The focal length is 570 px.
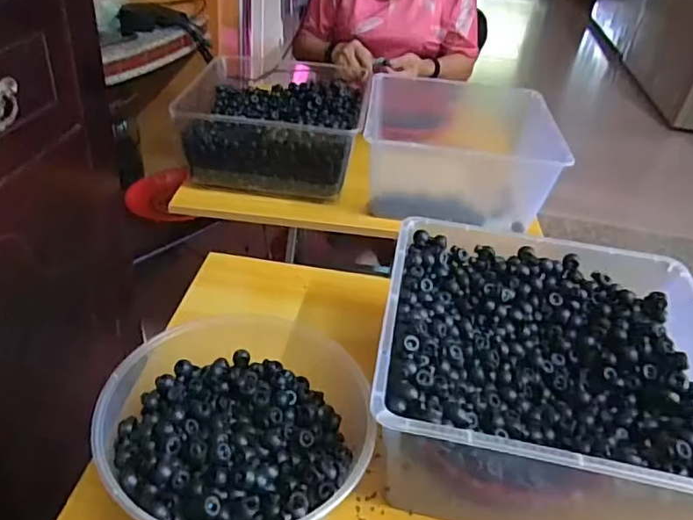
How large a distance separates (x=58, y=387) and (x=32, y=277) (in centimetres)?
18.8

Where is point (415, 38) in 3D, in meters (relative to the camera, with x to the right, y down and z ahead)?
(0.153, -0.501, 1.298)

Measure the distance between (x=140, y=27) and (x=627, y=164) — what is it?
1880mm

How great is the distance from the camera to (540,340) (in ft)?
1.974

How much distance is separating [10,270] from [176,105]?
13.46 inches

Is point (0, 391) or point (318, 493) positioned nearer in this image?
point (318, 493)

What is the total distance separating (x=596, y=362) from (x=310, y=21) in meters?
1.064

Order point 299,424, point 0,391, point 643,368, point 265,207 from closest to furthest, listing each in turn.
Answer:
point 299,424, point 643,368, point 0,391, point 265,207

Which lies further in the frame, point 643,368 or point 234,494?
point 643,368

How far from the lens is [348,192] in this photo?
35.23 inches

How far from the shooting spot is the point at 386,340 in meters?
0.492

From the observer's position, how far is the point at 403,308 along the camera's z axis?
22.02 inches

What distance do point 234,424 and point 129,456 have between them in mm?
91

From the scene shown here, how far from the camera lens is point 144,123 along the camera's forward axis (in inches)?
63.49

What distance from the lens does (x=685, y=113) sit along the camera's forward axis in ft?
7.363

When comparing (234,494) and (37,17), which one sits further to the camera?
(37,17)

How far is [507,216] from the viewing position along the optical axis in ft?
2.997

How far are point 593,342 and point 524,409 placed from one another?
0.396ft

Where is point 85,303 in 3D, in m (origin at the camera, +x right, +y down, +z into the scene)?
(-0.374, 0.062, 0.790)

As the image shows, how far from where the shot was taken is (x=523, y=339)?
0.598 m

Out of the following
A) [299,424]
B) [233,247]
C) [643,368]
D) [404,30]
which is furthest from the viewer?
[233,247]

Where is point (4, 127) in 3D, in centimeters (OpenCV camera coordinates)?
(-34.9, -13.5, 55.6)

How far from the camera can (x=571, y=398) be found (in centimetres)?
55.9
